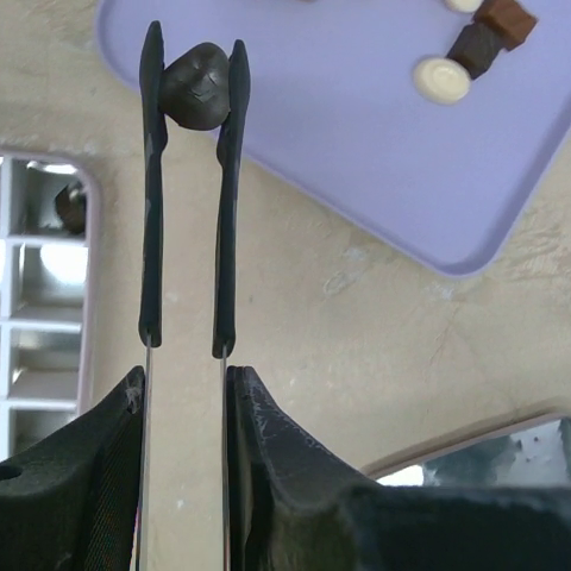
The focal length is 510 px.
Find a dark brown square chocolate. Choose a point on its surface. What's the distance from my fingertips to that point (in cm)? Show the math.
Where the fingertips would meet: at (198, 377), depth ≈ 14.8 cm
Dark brown square chocolate: at (478, 44), depth ≈ 32.6 cm
Forward = object depth − fingertip depth = 32.6 − 14.8 = 17.8 cm
Right of the fingertips ≈ 17.1 cm
Down from the fingertips ≈ -18.3 cm
Total distance = √(forward² + right² + down²) = √(17.8² + 17.1² + (-18.3)²) = 30.7 cm
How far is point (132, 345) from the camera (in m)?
0.34
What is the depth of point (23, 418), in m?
0.33
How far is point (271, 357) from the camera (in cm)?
36.0
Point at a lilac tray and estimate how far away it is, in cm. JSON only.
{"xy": [426, 169], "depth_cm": 35.1}
